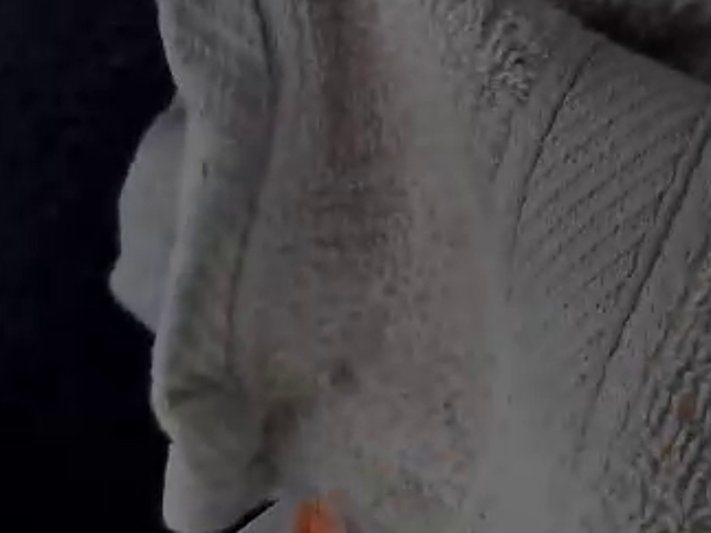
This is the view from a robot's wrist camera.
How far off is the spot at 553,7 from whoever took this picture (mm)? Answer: 165mm
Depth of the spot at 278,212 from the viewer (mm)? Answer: 169mm
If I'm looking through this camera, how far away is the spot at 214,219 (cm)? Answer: 16.5cm
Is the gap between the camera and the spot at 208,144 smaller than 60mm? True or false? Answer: false
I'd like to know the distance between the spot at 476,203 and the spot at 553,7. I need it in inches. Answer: 1.2in
